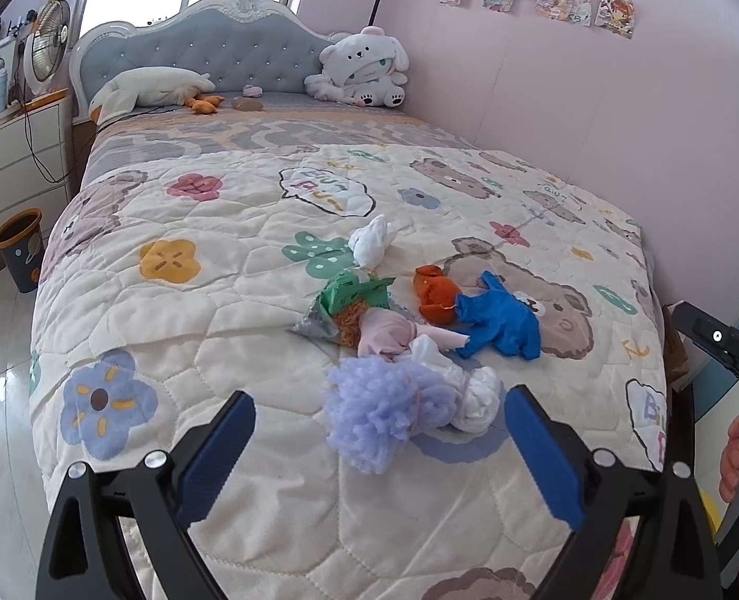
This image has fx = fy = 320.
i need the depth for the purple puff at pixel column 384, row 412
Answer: around 14.6 cm
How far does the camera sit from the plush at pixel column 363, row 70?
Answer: around 167.3 cm
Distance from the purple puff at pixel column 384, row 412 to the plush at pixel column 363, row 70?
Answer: around 216.3 cm
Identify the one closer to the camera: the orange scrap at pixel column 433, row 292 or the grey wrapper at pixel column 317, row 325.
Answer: the grey wrapper
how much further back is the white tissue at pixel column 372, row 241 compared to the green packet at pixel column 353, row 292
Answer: around 8.4 cm
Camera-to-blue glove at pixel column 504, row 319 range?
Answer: around 28.0 cm
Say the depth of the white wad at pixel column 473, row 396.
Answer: around 19.4 cm
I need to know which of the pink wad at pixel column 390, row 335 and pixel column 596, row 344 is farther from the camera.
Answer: pixel column 596, row 344
